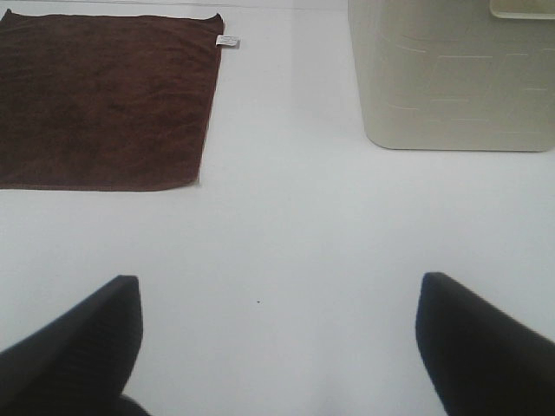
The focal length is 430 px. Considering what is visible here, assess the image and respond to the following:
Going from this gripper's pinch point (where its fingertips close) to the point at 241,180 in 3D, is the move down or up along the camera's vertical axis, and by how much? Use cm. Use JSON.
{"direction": "up", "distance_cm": 4.4}

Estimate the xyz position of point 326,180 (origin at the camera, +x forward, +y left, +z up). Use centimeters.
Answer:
(46.3, -5.2, 1.3)

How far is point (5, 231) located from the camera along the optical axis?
1.383 feet

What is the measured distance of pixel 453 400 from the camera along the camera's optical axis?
0.101m

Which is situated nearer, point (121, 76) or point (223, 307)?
point (223, 307)

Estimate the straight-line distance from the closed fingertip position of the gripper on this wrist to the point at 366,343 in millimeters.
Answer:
264

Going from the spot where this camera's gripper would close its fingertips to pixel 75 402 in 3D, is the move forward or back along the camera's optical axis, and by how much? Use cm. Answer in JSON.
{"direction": "back", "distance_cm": 3.7}

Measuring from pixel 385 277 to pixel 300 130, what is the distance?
0.203 m

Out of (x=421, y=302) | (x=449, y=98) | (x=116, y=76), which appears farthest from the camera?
(x=116, y=76)

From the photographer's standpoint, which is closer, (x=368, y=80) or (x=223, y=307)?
(x=223, y=307)

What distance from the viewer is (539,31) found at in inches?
14.31

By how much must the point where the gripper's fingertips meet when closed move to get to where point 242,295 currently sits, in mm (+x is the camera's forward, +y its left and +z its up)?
(262, 31, -59)

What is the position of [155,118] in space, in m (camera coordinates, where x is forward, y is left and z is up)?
(0.516, 0.145, 0.089)

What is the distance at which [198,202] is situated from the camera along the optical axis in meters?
0.445

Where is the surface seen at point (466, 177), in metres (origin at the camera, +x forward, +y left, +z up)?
(0.467, -0.201, 0.017)

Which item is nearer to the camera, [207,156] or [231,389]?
[231,389]

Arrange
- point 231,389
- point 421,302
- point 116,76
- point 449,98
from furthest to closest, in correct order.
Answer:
point 116,76
point 449,98
point 231,389
point 421,302

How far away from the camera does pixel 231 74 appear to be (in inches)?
22.52

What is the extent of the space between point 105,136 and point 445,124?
1.221 ft

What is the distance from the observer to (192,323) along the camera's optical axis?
367mm

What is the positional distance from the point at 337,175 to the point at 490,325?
38.2cm

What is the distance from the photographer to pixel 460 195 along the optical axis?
45.1 cm

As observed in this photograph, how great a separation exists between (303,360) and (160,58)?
17.07 inches

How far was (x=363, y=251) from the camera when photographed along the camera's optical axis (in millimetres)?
409

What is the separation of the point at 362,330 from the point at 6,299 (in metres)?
0.307

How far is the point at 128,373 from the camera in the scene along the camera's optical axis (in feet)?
0.368

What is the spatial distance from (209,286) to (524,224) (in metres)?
0.309
